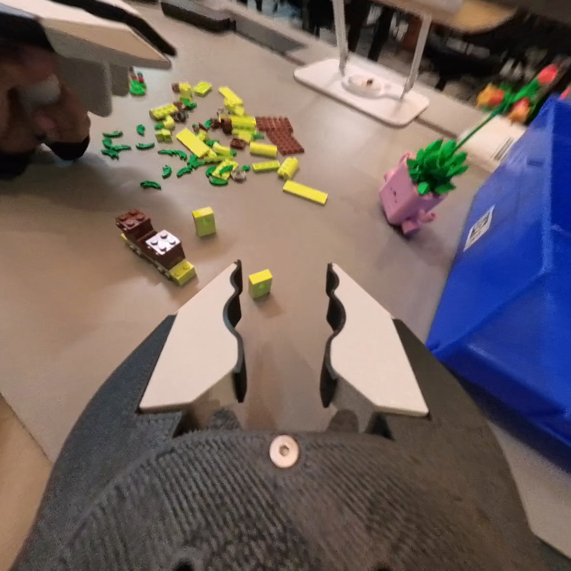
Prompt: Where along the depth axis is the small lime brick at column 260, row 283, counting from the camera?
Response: The camera is separated from the small lime brick at column 260, row 283 by 6.9 inches.

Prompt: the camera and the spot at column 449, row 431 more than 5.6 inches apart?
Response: no

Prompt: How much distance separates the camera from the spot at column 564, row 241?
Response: Seen from the camera, the spot at column 564, row 241 lies at a depth of 11.2 inches.

